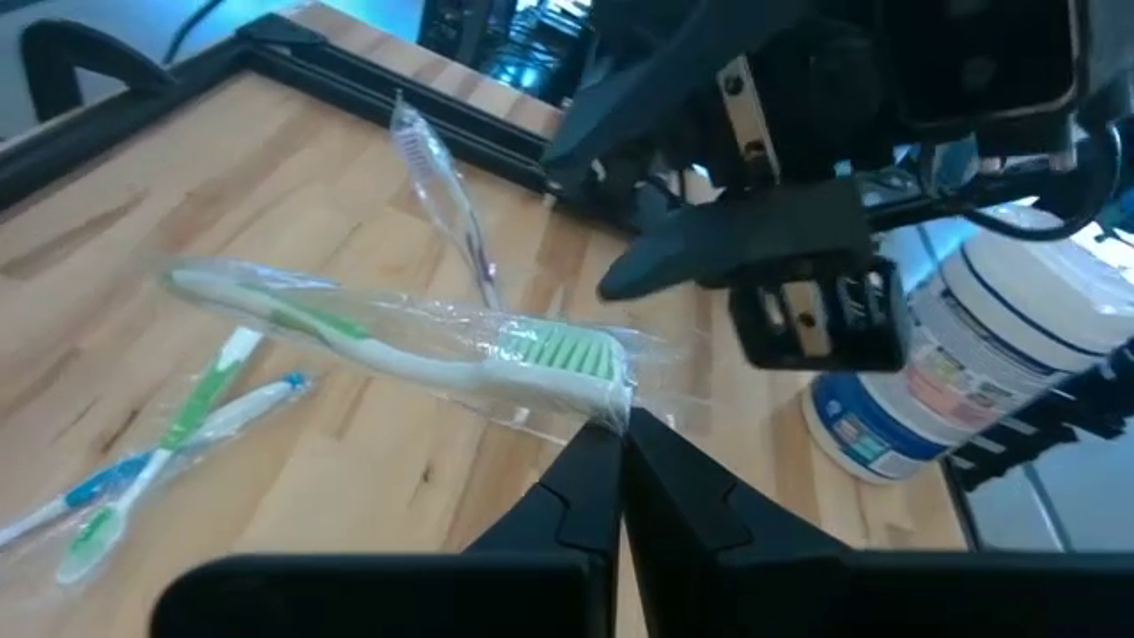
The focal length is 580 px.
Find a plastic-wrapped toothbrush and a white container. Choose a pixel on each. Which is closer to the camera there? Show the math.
Plastic-wrapped toothbrush: pixel (438, 167), depth ≈ 25.9 cm
White container: pixel (1021, 309), depth ≈ 34.2 cm
Depths: 25.9 < 34.2
Closer to the camera: plastic-wrapped toothbrush
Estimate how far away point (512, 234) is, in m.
0.511
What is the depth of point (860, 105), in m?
0.164
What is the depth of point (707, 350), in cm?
50.2
